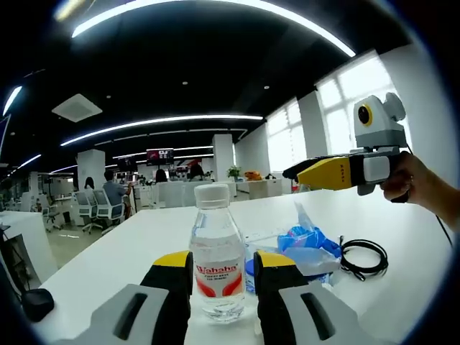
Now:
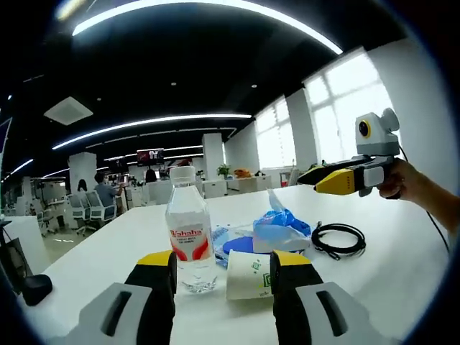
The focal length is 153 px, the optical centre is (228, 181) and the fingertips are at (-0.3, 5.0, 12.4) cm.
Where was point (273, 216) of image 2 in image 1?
[305, 236]
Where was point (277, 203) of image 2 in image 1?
[306, 219]
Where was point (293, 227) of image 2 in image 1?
[325, 248]
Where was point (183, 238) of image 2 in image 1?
[213, 275]
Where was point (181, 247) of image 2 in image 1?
[210, 284]
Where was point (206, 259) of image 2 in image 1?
[238, 293]
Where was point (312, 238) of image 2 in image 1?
[341, 259]
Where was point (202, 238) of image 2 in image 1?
[236, 274]
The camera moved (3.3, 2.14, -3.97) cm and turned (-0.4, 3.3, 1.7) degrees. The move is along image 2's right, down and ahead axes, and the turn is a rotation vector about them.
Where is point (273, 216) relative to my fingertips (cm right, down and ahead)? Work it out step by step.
Match in image 1: (305, 236)
Lens distortion: too large to triangulate
Estimated depth ~ 25.4 cm
Right of the camera ~ 7.9 cm
Down from the camera ~ 6.1 cm
Offset = (right, down, depth) - fingertips = (7.9, 6.1, 25.4) - (-0.3, 5.0, 12.4) = (8.2, 1.1, 13.0) cm
Is that point where the fingertips would close? no
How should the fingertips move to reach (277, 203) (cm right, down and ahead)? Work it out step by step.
Match in image 1: (306, 219)
Lens distortion: too large to triangulate
Estimated depth ~ 29.3 cm
Right of the camera ~ 9.8 cm
Down from the camera ~ 4.3 cm
Offset = (right, down, depth) - fingertips = (9.8, 4.3, 29.3) - (-0.3, 5.0, 12.4) = (10.1, -0.7, 16.9) cm
Is that point where the fingertips would close? no
